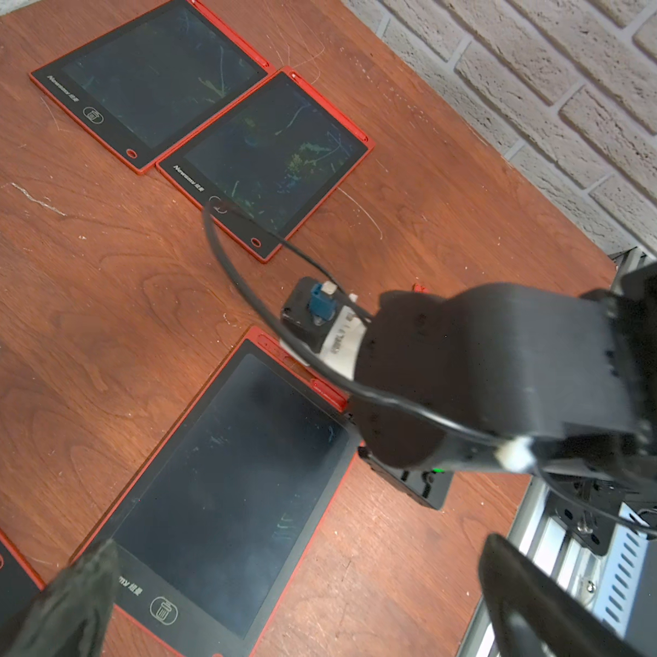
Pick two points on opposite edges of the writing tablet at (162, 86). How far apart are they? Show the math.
True span ≈ 13.9 cm
Opposite edges: (117, 28), (195, 129)
Span in pixels = √((195 − 117)² + (129 − 28)²) = 128 px
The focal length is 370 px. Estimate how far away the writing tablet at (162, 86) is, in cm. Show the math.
Distance from the camera = focal length × true span ÷ span in pixels = 370 × 13.9 ÷ 128 = 40.2 cm
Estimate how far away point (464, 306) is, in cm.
11.4
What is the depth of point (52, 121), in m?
0.35
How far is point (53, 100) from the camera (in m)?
0.36
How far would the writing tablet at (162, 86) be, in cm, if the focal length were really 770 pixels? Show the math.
Distance from the camera = focal length × true span ÷ span in pixels = 770 × 13.9 ÷ 128 = 83.6 cm
